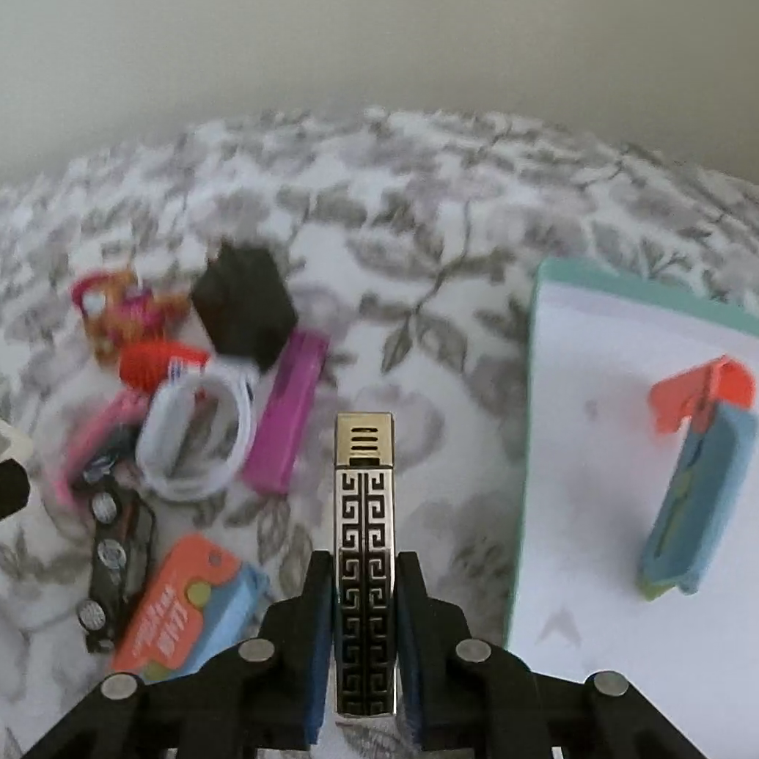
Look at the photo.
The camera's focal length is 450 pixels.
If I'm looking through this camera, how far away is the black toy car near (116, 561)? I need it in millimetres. 155 millimetres.
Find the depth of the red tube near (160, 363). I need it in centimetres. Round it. 20 centimetres.
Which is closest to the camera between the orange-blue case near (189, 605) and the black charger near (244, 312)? The orange-blue case.
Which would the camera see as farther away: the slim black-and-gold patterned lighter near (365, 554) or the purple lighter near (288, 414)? The purple lighter.
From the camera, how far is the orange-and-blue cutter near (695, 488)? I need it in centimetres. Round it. 12 centimetres.
